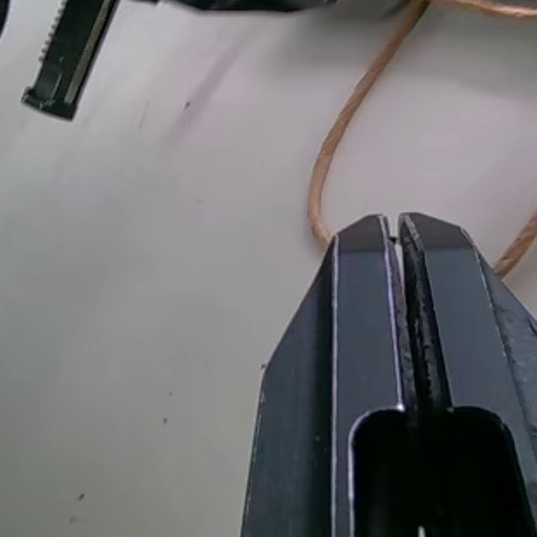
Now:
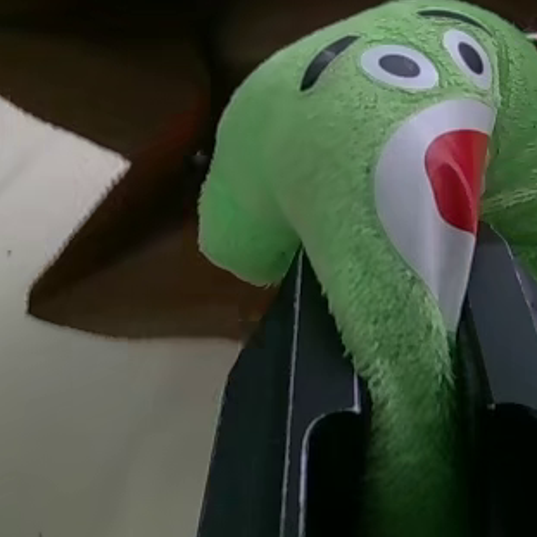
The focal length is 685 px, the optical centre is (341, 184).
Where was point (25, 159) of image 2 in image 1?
[176, 15]
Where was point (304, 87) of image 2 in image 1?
moved
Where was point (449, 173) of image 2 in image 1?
moved
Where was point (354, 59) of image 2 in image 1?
out of view
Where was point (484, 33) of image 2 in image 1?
out of view
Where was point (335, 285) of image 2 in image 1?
moved
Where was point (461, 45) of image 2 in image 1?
out of view
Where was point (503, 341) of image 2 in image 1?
on the gripper
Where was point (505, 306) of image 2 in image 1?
on the gripper
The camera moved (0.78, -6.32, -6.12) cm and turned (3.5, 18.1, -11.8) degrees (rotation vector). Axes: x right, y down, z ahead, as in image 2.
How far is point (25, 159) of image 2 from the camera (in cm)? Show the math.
Same point in image 1: (176, 15)
Lens distortion: small
Corrected for the turn = (176, 15) rotated by (-3.5, -18.1, 11.8) degrees = (-33, -17)
Shift in y = -17 - 159 = -176 px
Pixels from centre = -17 - 184 = -201 px
Depth = (focal length * move down - pixels from centre * move ahead) / shift = (685 * (-6.32) - (-201) * (-6.12)) / (-176) = (-4329.2 - 1230.12) / (-176) = -5559.32 / (-176) = 31.6 cm
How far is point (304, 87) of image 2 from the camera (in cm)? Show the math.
Same point in image 1: it moved, so can't triangulate
Depth by eye ~ 8.8 cm
